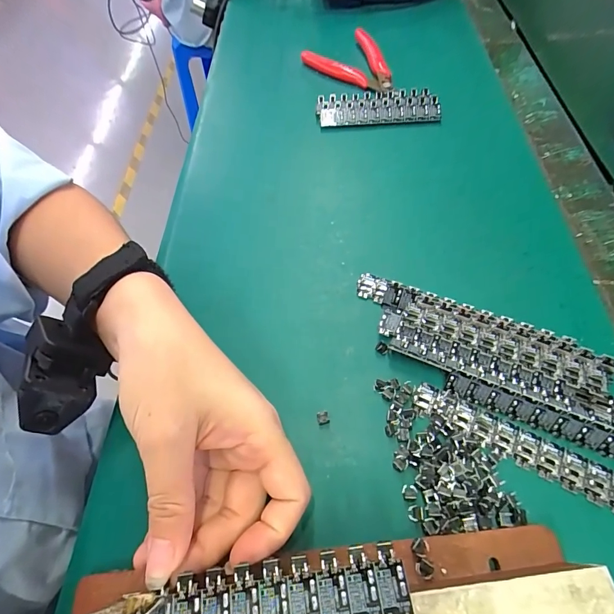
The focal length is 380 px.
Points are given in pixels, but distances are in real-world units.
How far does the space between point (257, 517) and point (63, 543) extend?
0.118m

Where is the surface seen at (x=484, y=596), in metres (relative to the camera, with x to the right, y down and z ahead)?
(0.064, 0.105, 0.137)

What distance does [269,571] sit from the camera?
0.144 meters

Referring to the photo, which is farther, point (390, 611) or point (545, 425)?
point (545, 425)

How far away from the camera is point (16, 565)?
0.563 feet

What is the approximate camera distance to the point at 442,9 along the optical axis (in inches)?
19.39

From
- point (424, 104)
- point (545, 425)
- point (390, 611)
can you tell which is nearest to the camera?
point (390, 611)

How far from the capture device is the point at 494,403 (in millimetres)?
205

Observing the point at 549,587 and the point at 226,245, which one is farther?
the point at 226,245

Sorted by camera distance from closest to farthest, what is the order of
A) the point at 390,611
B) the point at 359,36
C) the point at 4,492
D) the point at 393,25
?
the point at 390,611
the point at 4,492
the point at 359,36
the point at 393,25

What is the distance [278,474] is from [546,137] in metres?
0.350

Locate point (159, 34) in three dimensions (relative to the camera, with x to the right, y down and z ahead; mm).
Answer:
(-462, -852, 1183)

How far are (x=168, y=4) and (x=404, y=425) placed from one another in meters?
1.278

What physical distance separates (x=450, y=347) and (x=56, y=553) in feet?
0.785

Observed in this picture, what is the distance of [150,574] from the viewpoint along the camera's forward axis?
0.477 feet

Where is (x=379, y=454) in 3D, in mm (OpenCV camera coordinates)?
(38, 78, 200)

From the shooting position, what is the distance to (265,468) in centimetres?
16.5

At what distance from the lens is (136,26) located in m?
1.223

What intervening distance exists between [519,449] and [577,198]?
0.206 m

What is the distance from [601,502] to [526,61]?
417 mm

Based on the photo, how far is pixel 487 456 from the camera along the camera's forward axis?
0.635 feet

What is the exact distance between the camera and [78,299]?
0.654 feet

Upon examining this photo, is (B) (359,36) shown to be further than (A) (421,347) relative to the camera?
Yes
